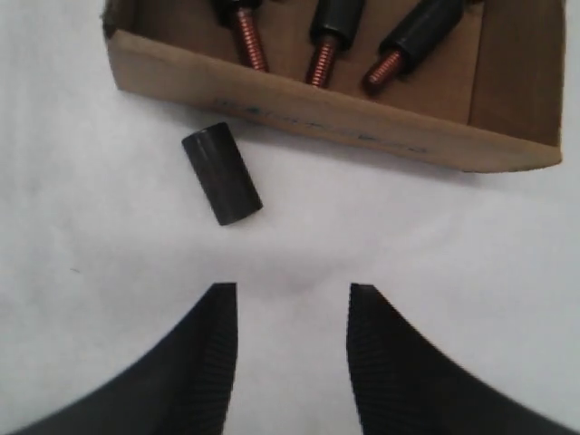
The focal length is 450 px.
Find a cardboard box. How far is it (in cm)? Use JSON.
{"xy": [326, 112], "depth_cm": 14.2}
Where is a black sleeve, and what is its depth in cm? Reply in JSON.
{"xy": [222, 175], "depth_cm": 16.0}
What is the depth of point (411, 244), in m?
0.200
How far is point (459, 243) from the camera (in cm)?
20.8
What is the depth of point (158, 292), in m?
0.168
